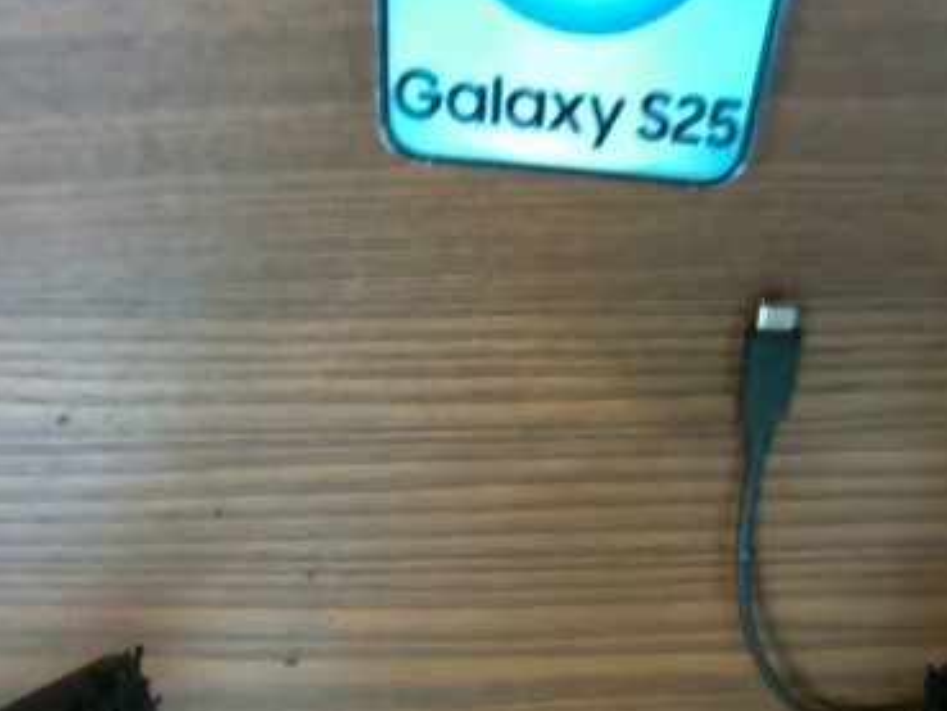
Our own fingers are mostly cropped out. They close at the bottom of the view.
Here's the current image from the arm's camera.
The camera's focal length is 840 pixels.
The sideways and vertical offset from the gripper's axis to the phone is 0.5 centimetres to the right and 6.3 centimetres up.
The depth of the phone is 14.6 centimetres.
